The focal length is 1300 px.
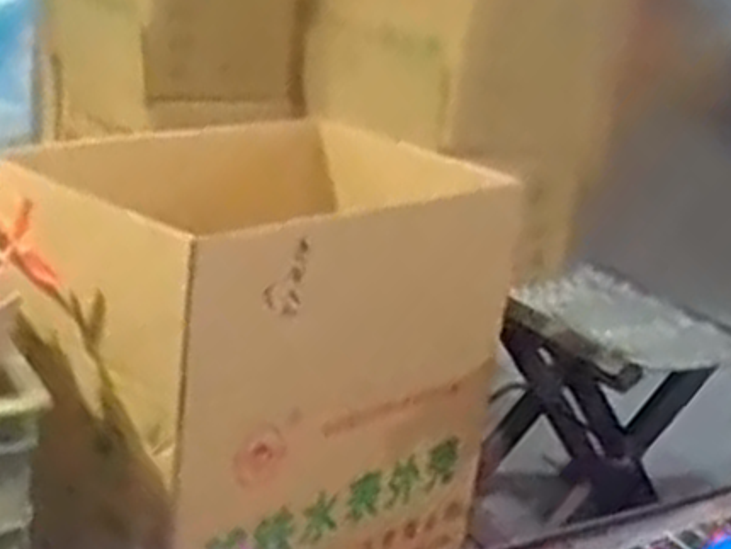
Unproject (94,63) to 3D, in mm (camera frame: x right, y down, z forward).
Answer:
(-469, -365, 2233)

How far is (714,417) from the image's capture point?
161.0 cm

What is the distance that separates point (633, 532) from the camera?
1.123 meters

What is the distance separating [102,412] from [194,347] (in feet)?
0.359

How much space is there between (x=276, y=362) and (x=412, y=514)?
0.278 meters

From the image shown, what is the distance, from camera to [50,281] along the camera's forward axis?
99.7 cm

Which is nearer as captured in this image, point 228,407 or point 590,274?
point 228,407

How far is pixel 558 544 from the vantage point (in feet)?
3.599

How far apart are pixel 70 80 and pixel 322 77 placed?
0.479 m

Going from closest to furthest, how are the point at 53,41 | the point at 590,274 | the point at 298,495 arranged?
the point at 298,495
the point at 590,274
the point at 53,41

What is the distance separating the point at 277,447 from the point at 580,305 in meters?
0.468

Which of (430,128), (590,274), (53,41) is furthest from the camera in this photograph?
(53,41)

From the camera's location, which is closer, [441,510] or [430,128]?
[441,510]

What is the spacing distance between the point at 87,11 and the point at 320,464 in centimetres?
135.9

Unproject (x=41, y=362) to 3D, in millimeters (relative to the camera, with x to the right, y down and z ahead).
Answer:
(-266, 72, 1049)

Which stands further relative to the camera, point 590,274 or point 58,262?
point 590,274

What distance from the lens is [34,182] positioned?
977 mm

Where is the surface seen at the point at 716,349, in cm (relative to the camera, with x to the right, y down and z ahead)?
(33.7, 7.3, 127.6)

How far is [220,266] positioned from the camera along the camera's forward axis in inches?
36.14

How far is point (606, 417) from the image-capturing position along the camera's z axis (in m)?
1.279

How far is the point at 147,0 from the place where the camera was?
2105 millimetres

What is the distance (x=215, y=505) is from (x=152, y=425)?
0.081 metres

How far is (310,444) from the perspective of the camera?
41.26 inches
